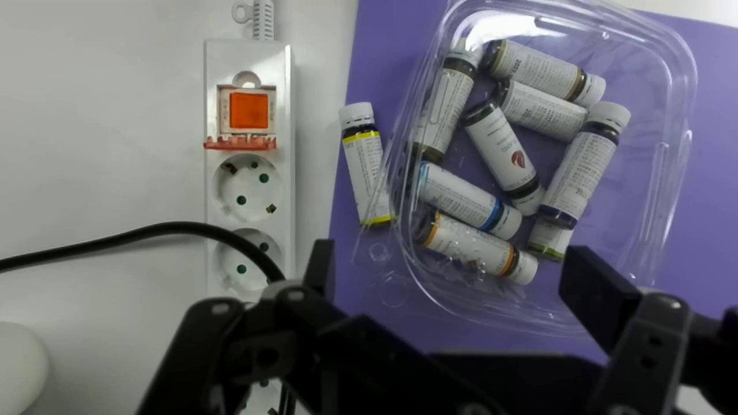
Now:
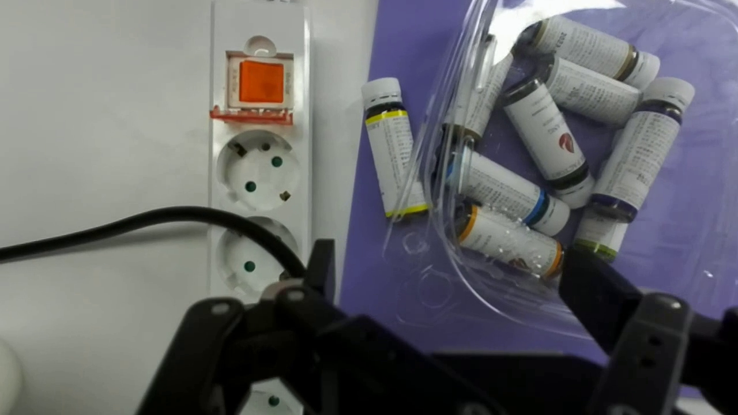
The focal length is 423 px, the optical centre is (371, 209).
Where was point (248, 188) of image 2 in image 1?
[239, 201]
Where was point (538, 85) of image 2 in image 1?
[494, 109]
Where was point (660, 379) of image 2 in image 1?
on the gripper
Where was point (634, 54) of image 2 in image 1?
[582, 77]
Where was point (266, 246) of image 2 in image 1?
[252, 257]
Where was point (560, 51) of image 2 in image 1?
[516, 75]
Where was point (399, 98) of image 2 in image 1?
[371, 120]
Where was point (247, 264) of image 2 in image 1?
[239, 267]
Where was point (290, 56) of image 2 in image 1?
[273, 88]
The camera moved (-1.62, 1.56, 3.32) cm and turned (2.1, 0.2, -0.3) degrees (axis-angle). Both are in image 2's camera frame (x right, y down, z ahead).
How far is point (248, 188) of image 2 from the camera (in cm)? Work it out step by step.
Same point in image 1: (239, 201)
Lens distortion: small
Without the rotation = (239, 201) rotated by (-2.1, -0.2, 0.3) degrees = (237, 216)
Parallax in y = 216 - 188 = 28 px
Pixels from centre = 216 - 209 = 7 px
Depth = (focal length * move down - pixels from centre * move ahead) / parallax = (423 * 1.56 - 7 * 3.32) / 28 = (659.88 - 23.24) / 28 = 636.64 / 28 = 22.7 cm
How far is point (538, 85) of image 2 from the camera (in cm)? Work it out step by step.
Same point in image 1: (494, 109)
Lens distortion: small
Without the rotation = (494, 109) rotated by (-2.1, -0.2, 0.3) degrees = (492, 126)
Parallax in x = 492 - 538 = -46 px
Pixels from centre = 492 - 371 = 121 px
Depth = (focal length * move right - pixels from centre * move ahead) / parallax = (423 * (-1.62) - 121 * 3.32) / (-46) = (-685.26 - 401.72) / (-46) = -1086.98 / (-46) = 23.6 cm
